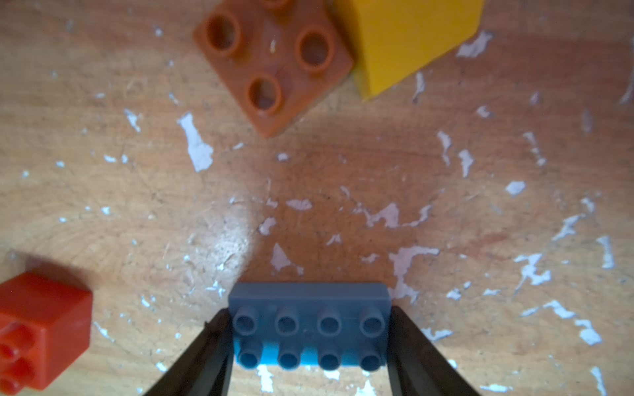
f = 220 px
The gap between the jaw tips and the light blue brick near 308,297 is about 0.7 in.
